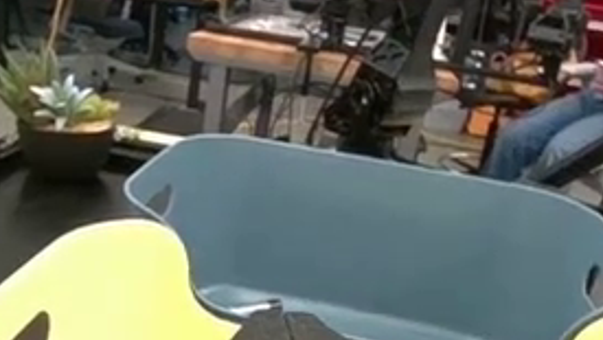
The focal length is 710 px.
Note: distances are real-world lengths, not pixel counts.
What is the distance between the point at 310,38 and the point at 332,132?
159.9 centimetres

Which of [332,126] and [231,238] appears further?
[332,126]

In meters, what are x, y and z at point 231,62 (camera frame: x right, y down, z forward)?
(-0.230, -0.338, 2.280)

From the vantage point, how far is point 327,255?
545mm

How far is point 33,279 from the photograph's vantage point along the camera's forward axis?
0.282 metres

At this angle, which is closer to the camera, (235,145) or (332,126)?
(235,145)

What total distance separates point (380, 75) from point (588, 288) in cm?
34.5

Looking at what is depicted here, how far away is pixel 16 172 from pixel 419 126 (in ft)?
1.447

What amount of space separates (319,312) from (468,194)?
0.459ft

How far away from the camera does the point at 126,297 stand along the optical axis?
33.3 centimetres

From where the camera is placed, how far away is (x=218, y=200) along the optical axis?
1.736 ft

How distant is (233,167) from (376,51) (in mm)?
285

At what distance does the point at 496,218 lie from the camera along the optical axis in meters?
0.524

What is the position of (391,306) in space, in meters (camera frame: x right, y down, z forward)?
(0.067, 0.104, 0.547)

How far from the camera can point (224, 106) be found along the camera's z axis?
2.318 m

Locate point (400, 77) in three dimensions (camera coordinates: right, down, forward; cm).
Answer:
(9.5, -9.0, 72.7)

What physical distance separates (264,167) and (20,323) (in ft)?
0.927

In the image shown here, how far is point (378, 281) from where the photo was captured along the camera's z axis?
544 mm

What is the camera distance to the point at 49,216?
26.10 inches

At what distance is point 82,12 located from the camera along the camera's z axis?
453.1 centimetres
